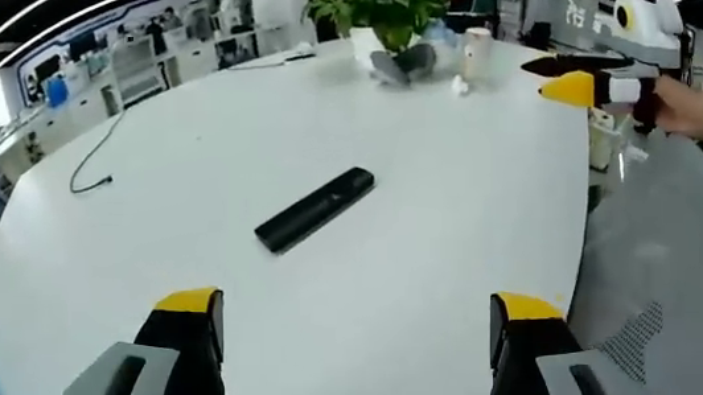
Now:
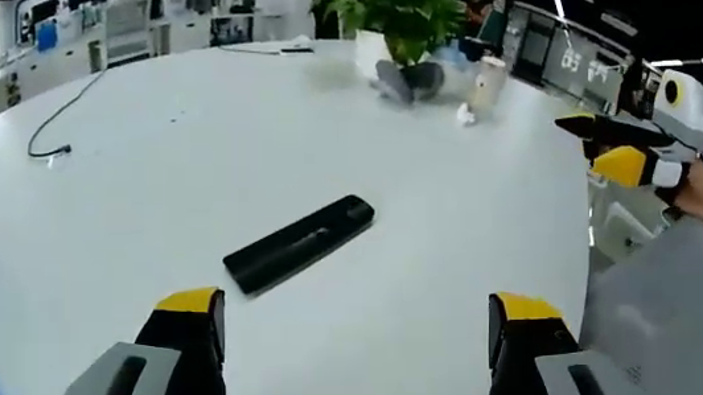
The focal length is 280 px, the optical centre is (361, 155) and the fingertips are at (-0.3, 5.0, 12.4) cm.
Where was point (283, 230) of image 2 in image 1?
[299, 202]
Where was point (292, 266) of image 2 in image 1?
[311, 225]
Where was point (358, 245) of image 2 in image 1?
[365, 205]
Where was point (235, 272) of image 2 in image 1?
[265, 237]
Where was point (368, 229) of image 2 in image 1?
[372, 190]
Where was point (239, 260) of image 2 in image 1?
[268, 228]
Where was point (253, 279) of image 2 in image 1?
[279, 240]
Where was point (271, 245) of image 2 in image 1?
[292, 213]
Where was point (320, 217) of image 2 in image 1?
[330, 188]
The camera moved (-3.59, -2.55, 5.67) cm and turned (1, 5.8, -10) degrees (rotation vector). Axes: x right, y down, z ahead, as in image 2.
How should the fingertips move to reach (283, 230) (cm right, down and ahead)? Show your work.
In image 1: (299, 202)
Lens distortion: too large to triangulate
Estimated depth ≈ 23.9 cm
Right of the camera ≈ -7.0 cm
Down from the camera ≈ 6.7 cm
Offset = (right, down, depth) - fingertips = (-7.0, 6.7, 23.9) - (-0.3, 5.0, 12.4) = (-6.7, 1.7, 11.5) cm
Would the fingertips close on that exact spot? no
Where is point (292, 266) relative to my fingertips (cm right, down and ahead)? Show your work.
In image 1: (311, 225)
Lens distortion: too large to triangulate
Estimated depth ≈ 21.4 cm
Right of the camera ≈ -5.7 cm
Down from the camera ≈ 9.1 cm
Offset = (right, down, depth) - fingertips = (-5.7, 9.1, 21.4) - (-0.3, 5.0, 12.4) = (-5.4, 4.1, 9.0) cm
Would the fingertips close on that exact spot? no
